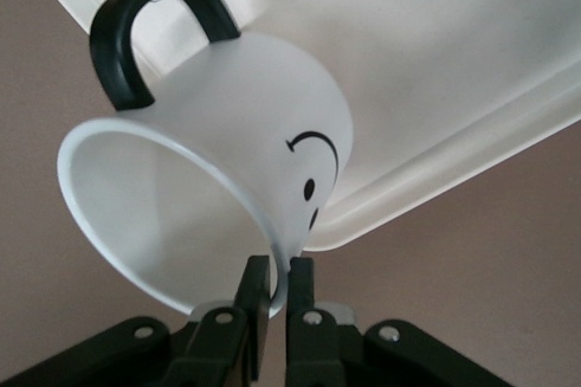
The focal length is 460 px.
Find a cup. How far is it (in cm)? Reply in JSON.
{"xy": [213, 171], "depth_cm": 12.3}
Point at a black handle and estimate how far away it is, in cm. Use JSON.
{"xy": [121, 79], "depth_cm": 13.3}
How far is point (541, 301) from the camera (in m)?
0.25
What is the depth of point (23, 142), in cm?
28.4
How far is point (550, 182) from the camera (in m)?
0.22
